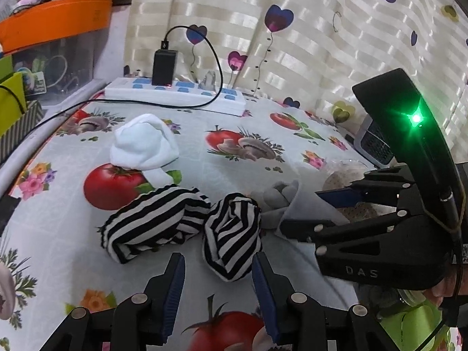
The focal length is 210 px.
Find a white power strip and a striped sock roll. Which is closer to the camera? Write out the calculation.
White power strip: pixel (176, 93), depth ≈ 31.1 cm
Striped sock roll: pixel (153, 223), depth ≈ 13.3 cm
Depths: 13.3 < 31.1
Closer to the camera: striped sock roll
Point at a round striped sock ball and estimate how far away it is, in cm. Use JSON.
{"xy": [232, 239], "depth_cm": 14.5}
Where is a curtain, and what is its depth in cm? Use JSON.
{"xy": [285, 32], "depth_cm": 30.1}
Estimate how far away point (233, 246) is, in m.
0.142
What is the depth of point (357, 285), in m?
0.171
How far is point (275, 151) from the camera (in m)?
0.294
